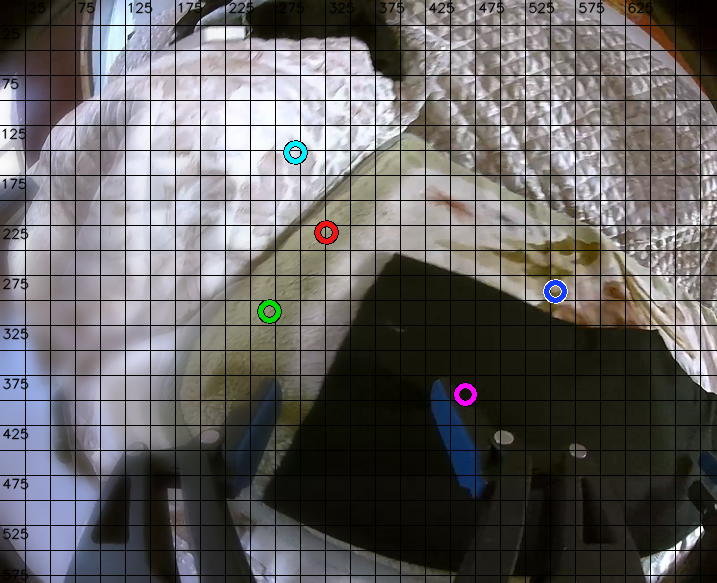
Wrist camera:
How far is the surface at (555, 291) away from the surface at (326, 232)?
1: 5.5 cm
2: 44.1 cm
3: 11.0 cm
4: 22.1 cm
4
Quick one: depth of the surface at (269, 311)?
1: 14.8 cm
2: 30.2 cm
1
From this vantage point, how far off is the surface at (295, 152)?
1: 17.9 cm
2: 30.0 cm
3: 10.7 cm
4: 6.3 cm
1
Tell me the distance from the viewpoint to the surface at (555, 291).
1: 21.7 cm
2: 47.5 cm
1
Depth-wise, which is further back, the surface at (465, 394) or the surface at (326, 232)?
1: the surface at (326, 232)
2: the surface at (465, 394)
1
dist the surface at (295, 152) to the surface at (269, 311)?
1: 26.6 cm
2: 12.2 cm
2
